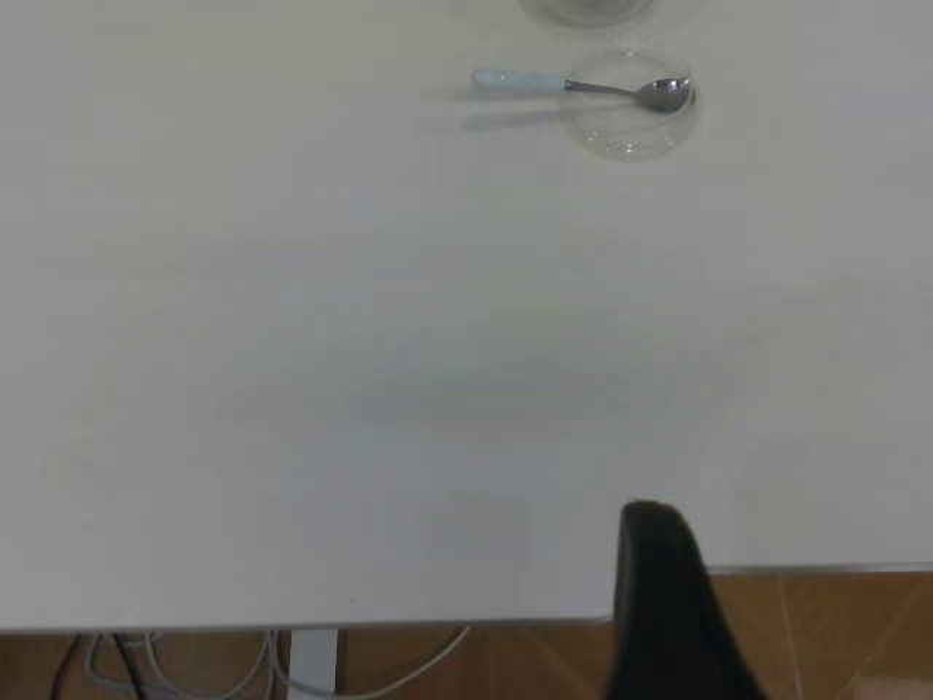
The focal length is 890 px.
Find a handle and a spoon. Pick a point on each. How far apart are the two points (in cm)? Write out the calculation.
Handle: pixel (487, 79), depth ≈ 57.9 cm
Spoon: pixel (662, 95), depth ≈ 57.4 cm
Gap in the image plane ≈ 11.2 cm
Depth gap = 57.9 − 57.4 = 0.5 cm
Straight-line distance = √(gap in the image plane² + depth gap²) = √(11.2² + 0.5²) = 11.2 cm
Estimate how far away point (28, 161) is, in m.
0.557
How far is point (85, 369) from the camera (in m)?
0.499
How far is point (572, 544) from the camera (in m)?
0.453
